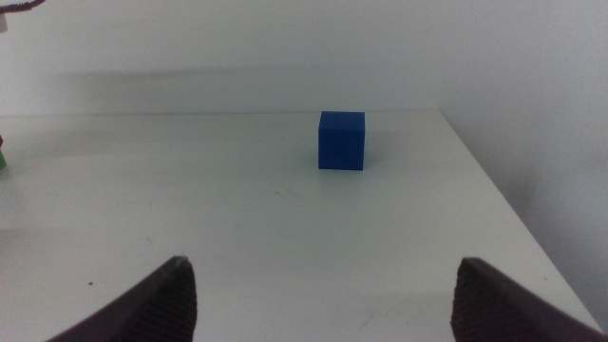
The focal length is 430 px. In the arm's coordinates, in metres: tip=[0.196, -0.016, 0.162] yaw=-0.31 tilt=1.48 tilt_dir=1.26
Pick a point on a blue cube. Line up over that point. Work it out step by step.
Blue cube: pixel (342, 139)
Where the gripper would land: below the picture
Offset right in the picture ≈ 0.035 m
Offset up in the picture ≈ 0.344 m
Picture right, in the arm's axes = (cos(yaw), sin(yaw)) = (cos(-0.31), sin(-0.31)) = (0.952, -0.305)
Picture up, in the arm's axes = (-sin(yaw), cos(yaw)) = (0.305, 0.952)
Move = offset right * picture right + offset up * picture up = 0.035 * (0.952, -0.305) + 0.344 * (0.305, 0.952) = (0.138, 0.317) m
New position = tip + move = (0.196, -0.016) + (0.138, 0.317) = (0.334, 0.301) m
Distance to move = sqrt(0.138^2 + 0.317^2) = 0.346 m
Lined up already (within 0.02 m)? 0.346 >= 0.02, so no
